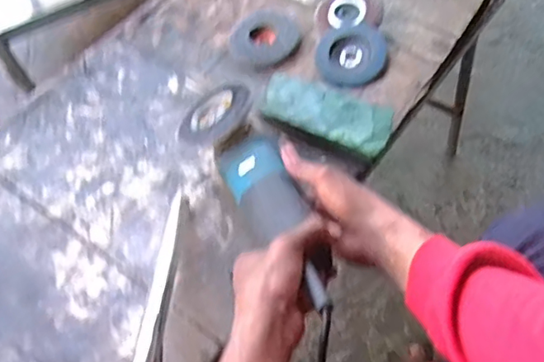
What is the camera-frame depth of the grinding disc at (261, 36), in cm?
76.5
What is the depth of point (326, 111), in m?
0.659
